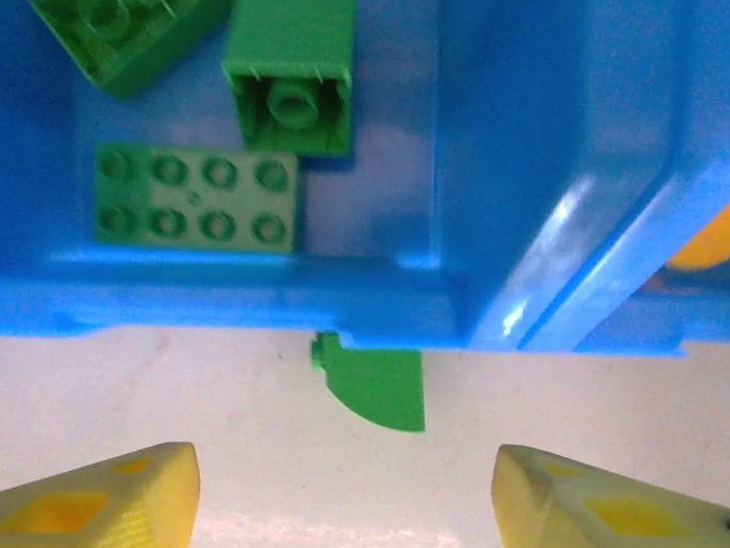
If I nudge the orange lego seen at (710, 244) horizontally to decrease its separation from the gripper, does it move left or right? left
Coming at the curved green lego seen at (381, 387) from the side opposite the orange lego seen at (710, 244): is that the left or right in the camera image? left
